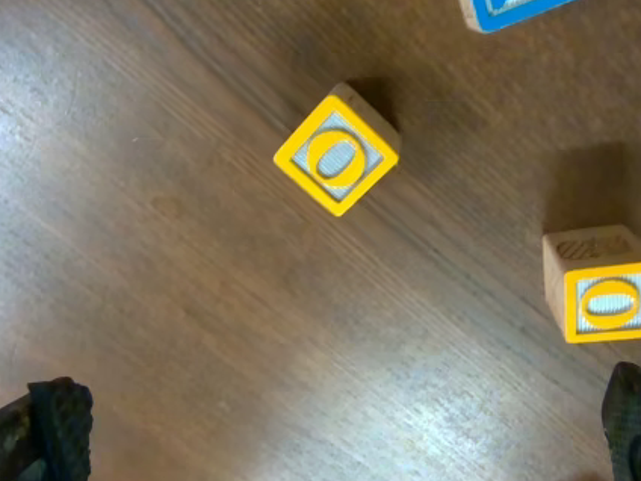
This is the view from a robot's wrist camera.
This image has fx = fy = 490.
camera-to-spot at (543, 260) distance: 19.3 cm
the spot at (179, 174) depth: 20.4 cm
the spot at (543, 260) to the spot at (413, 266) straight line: 5.1 cm
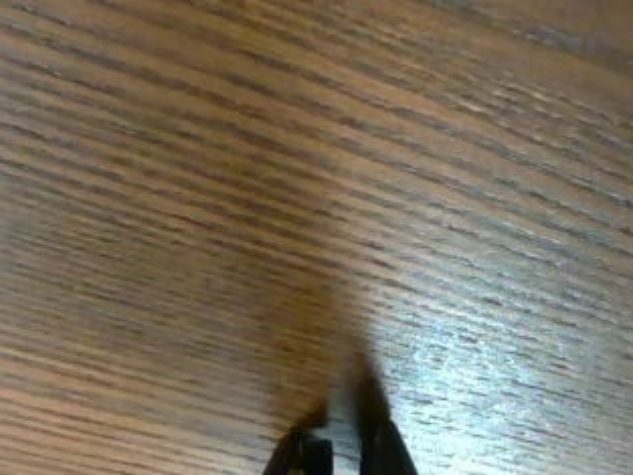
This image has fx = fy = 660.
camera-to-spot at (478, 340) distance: 8.9 cm
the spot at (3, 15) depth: 6.4 cm
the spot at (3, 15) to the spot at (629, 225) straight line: 7.5 cm
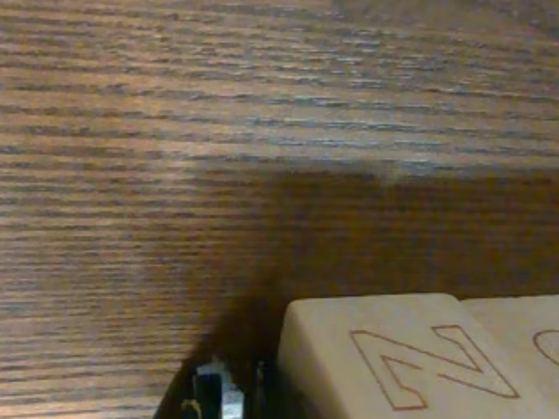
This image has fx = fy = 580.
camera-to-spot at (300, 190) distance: 8.6 cm
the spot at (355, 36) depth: 7.8 cm
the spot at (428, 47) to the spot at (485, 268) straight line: 4.1 cm
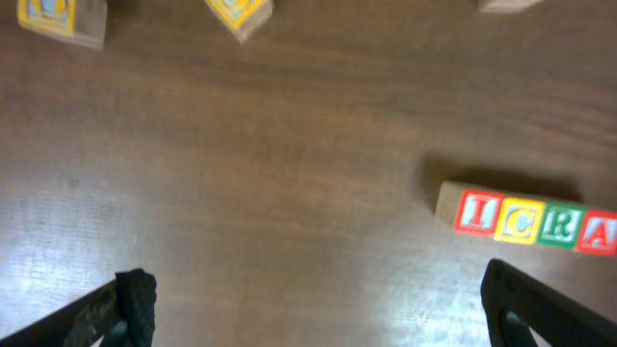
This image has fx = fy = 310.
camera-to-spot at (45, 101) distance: 21.4 cm
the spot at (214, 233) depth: 23.6 cm
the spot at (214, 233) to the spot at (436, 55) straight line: 21.0 cm
